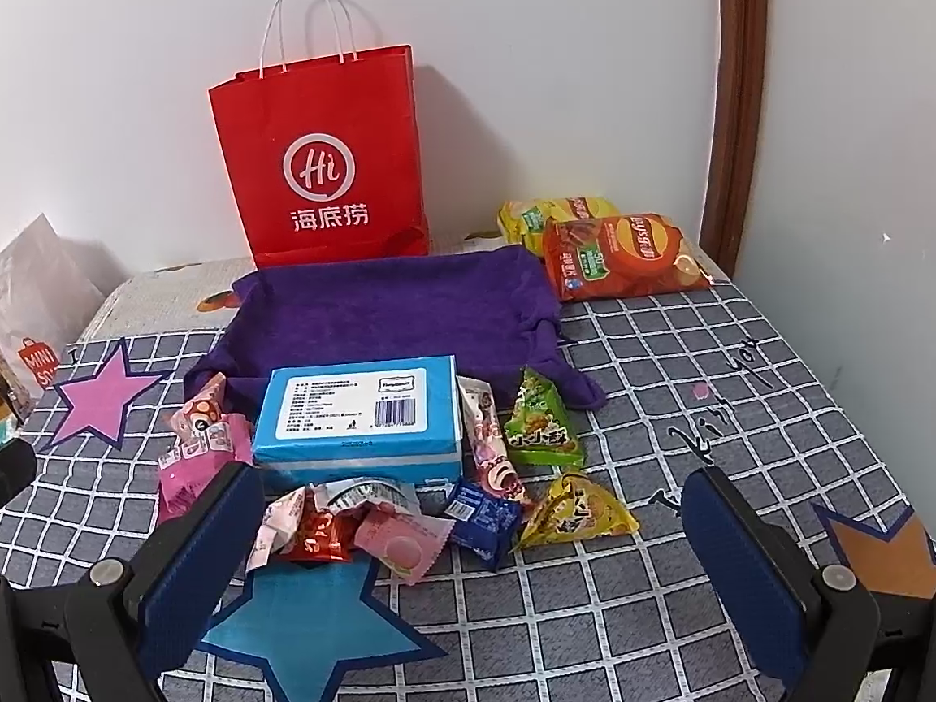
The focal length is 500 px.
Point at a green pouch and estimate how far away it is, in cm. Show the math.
Pixel: (541, 431)
Opposite edges: (506, 440), (567, 414)
Size in the image = √((567 − 506)² + (440 − 414)²) = 66 px
Real size ≈ 5.0 cm
Depth = focal length × real size / size in the image = 500 × 5.0 / 66 = 37.9 cm
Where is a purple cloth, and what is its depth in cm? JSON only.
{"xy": [383, 314], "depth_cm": 55.1}
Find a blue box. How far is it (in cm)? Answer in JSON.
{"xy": [362, 415], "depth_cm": 35.6}
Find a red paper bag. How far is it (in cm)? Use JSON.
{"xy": [322, 163], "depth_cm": 52.5}
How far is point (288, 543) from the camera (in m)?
0.301
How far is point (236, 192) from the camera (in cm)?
53.5
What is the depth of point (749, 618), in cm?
7.0
